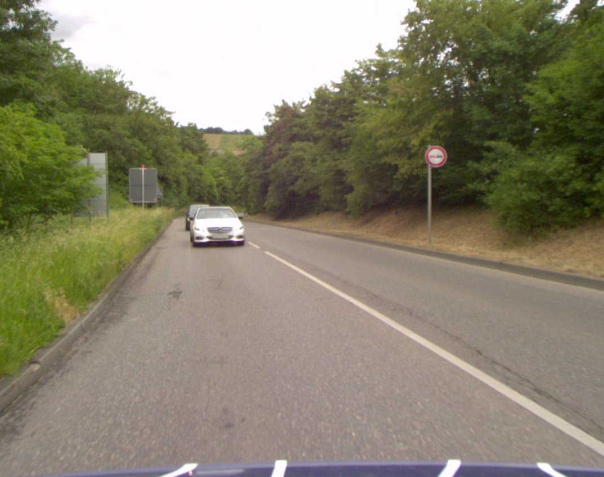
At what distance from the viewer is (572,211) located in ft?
39.1

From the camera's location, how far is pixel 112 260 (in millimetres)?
9491

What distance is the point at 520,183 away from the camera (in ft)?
40.3

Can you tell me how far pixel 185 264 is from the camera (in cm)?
1382

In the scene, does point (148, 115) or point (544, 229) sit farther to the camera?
point (148, 115)

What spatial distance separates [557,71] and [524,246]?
4.21 meters

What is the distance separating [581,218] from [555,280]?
3.80 m

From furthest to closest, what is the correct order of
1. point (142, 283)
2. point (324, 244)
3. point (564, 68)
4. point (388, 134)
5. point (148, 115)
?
point (148, 115)
point (324, 244)
point (388, 134)
point (564, 68)
point (142, 283)

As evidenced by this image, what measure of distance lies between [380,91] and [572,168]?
16.1 metres

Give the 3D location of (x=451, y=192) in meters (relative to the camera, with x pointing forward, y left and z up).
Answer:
(17.70, -5.08, 1.59)

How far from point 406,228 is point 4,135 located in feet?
46.1

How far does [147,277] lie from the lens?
11.6 meters

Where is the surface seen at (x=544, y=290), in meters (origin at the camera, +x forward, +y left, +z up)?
(8.83, -4.04, -0.85)

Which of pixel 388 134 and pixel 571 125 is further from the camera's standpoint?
pixel 388 134

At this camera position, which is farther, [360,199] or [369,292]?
[360,199]

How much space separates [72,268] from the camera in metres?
7.94

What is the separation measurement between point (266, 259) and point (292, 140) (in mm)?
29940

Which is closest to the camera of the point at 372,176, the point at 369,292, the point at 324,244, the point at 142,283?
the point at 369,292

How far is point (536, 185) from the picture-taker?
12134 millimetres

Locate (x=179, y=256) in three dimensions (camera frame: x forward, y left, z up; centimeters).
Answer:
(1609, 393, -54)

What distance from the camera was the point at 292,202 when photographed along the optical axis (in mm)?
40961

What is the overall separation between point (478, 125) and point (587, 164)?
3.51 m

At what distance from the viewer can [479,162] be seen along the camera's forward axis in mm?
17415
